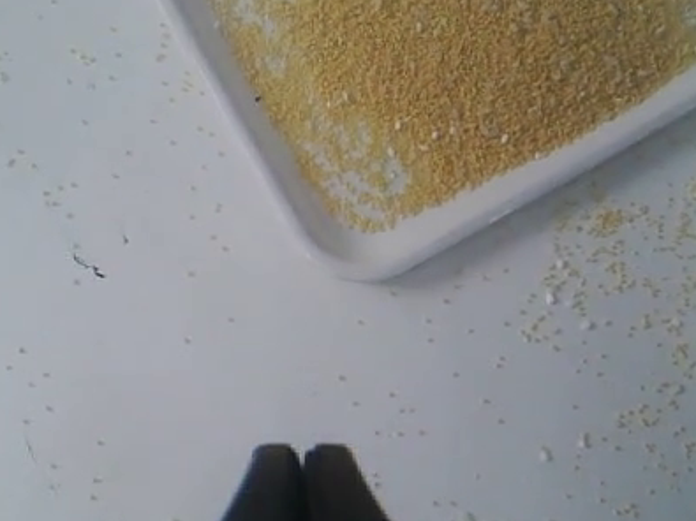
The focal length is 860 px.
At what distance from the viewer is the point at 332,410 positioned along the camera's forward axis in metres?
0.327

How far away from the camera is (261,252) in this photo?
332 millimetres

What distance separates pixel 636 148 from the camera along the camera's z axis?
366 millimetres

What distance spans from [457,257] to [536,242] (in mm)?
33

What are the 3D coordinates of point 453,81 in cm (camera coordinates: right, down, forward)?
(4.2, -7.1, 35.1)

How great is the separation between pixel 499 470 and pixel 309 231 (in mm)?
116

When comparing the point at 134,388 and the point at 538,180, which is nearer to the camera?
the point at 134,388

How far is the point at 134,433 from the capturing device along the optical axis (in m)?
0.313

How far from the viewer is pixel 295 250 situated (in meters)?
0.335

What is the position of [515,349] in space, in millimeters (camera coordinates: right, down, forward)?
(65, 35, 343)

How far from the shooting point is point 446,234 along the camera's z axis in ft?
1.099

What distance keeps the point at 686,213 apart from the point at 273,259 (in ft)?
0.555

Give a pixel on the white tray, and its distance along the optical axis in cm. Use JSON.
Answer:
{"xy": [362, 257], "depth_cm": 33.5}

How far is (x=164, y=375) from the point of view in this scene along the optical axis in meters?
0.318

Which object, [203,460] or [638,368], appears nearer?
[203,460]

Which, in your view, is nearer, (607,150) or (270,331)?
(270,331)

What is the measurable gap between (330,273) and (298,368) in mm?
39

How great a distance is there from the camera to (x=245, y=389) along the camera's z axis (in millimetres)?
322
